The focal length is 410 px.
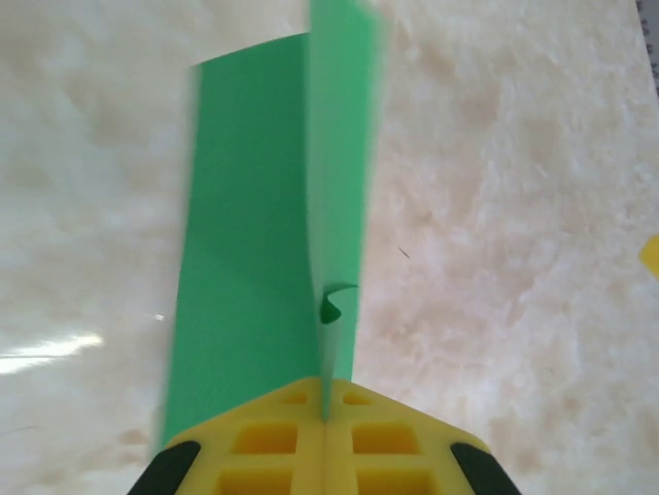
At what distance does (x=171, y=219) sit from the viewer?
0.736ft

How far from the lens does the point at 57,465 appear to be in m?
0.191

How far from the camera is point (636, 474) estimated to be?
37.8 centimetres

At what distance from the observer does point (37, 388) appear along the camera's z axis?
0.626 ft

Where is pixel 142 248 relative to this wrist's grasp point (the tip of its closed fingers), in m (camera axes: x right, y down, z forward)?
(-0.097, -0.036, 0.123)

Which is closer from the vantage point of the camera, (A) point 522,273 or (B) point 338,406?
(B) point 338,406

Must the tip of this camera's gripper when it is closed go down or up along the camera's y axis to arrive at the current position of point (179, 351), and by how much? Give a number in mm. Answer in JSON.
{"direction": "down", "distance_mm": 20}

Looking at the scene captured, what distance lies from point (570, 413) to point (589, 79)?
1.082 ft

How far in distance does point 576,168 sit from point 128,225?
0.395 metres

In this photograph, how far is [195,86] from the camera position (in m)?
0.238

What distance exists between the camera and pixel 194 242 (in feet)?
0.744

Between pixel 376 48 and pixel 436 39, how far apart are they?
6.2cm

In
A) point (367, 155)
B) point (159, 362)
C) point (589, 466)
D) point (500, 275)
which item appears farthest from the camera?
point (589, 466)

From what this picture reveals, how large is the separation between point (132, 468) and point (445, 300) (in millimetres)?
225

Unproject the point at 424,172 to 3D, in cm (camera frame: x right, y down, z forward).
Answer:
(7.7, -5.9, 30.6)

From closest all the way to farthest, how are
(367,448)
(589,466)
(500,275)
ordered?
1. (367,448)
2. (500,275)
3. (589,466)

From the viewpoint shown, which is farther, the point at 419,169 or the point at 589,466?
the point at 589,466

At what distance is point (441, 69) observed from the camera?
0.326m

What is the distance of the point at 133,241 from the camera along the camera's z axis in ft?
0.705

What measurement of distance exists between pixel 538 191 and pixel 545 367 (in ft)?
0.504

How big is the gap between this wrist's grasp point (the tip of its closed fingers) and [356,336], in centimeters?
17.6

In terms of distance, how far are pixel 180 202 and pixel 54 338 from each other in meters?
0.092

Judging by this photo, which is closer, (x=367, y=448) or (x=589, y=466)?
(x=367, y=448)

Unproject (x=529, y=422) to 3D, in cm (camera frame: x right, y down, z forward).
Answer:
(16.9, 13.9, 32.7)

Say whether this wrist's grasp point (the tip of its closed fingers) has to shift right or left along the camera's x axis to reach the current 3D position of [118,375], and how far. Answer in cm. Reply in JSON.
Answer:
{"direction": "left", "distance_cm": 10.5}

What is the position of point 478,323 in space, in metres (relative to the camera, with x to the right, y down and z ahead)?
(0.121, 0.056, 0.314)

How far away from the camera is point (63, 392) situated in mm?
195
